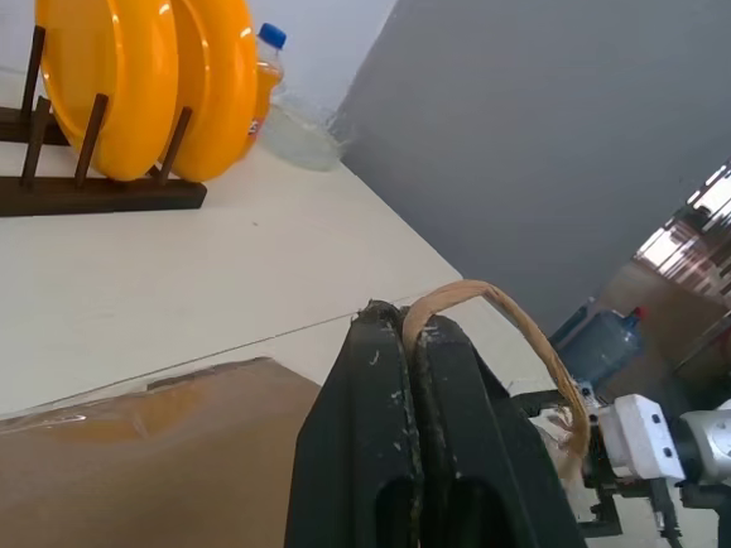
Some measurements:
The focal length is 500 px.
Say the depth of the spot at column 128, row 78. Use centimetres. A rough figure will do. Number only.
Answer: 32
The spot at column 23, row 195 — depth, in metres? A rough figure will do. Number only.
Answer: 0.34
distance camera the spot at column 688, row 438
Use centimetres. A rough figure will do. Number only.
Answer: 30
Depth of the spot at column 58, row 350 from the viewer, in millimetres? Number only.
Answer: 282
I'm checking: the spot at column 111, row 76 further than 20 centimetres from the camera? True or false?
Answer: True
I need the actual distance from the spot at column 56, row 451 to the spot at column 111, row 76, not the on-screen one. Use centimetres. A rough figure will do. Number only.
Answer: 23
